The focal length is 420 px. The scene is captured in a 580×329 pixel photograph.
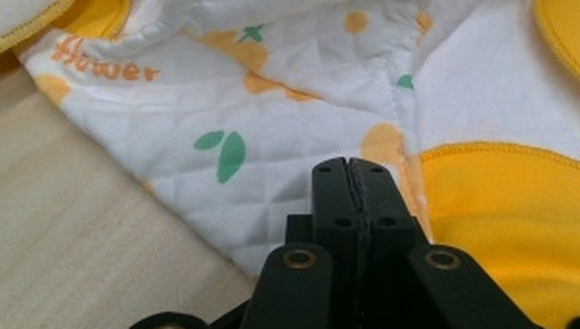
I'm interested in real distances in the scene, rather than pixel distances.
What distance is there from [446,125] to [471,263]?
0.051 m

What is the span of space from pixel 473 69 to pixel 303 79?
0.053 meters

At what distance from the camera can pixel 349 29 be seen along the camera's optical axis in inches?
4.42

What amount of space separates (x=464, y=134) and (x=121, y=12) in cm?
9.7

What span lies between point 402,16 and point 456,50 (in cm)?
2.0

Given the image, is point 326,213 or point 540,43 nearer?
point 326,213

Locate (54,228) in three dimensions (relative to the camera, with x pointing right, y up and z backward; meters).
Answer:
(-0.062, -0.017, -0.112)

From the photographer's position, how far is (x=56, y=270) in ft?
0.353

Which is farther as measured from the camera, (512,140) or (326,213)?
(512,140)

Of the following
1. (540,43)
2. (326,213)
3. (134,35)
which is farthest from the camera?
(540,43)

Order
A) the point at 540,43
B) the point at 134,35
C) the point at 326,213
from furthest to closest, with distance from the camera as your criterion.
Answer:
1. the point at 540,43
2. the point at 134,35
3. the point at 326,213

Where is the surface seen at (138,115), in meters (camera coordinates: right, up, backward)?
(-0.036, 0.012, -0.102)

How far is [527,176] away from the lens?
0.097m

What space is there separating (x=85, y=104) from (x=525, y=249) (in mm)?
108

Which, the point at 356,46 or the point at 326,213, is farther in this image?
the point at 356,46

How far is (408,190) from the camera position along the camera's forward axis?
96 millimetres

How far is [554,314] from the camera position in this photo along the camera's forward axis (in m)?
0.083

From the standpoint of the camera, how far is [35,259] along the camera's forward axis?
10.8 centimetres

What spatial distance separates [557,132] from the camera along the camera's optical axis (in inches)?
4.30

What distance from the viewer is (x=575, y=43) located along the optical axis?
0.384ft

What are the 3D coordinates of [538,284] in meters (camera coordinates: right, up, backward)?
(0.054, -0.026, -0.087)

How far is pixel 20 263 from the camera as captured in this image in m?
0.108

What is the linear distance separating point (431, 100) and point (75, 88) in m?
0.091
